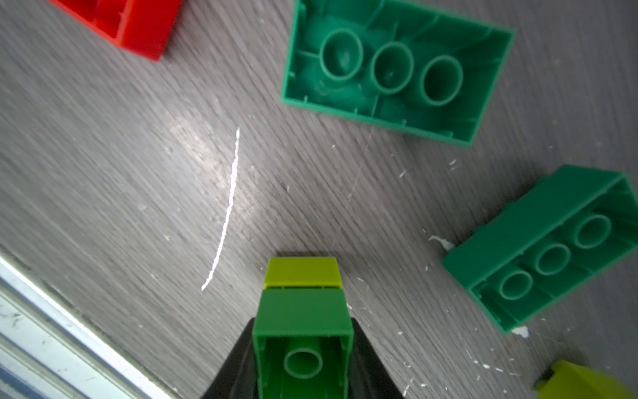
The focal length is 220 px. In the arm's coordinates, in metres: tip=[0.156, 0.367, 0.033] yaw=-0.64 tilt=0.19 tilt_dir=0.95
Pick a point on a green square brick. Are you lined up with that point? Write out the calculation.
Green square brick: pixel (304, 331)
Where the gripper would land: (309, 329)
Offset right in the picture ≈ -0.002 m
Offset up in the picture ≈ 0.017 m
Picture right, in the arm's axes = (cos(yaw), sin(yaw)) = (cos(-0.64), sin(-0.64)) = (0.802, -0.597)
Picture up, in the arm's axes = (-sin(yaw), cos(yaw)) = (0.597, 0.802)
Move = offset right × picture right + offset up × picture up = -0.002 × (0.802, -0.597) + 0.017 × (0.597, 0.802) = (0.009, 0.015) m
New position = tip + move = (0.156, 0.367) + (0.009, 0.015) = (0.165, 0.382) m
Distance to move = √(0.009² + 0.015²) = 0.017 m
Lined up (within 0.02 m)? 0.017 < 0.02, so yes
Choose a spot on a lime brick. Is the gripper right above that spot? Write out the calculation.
Lime brick: pixel (302, 273)
Where the gripper would land: (309, 329)
Offset right in the picture ≈ -0.003 m
Offset up in the picture ≈ 0.021 m
Picture right, in the arm's axes = (cos(yaw), sin(yaw)) = (cos(-0.64), sin(-0.64)) = (0.802, -0.597)
Picture up, in the arm's axes = (-sin(yaw), cos(yaw)) = (0.597, 0.802)
Move = offset right × picture right + offset up × picture up = -0.003 × (0.802, -0.597) + 0.021 × (0.597, 0.802) = (0.010, 0.019) m
New position = tip + move = (0.156, 0.367) + (0.010, 0.019) = (0.166, 0.386) m
Distance to move = √(0.010² + 0.019²) = 0.021 m
Lined up (within 0.02 m)? 0.021 ≥ 0.02, so no
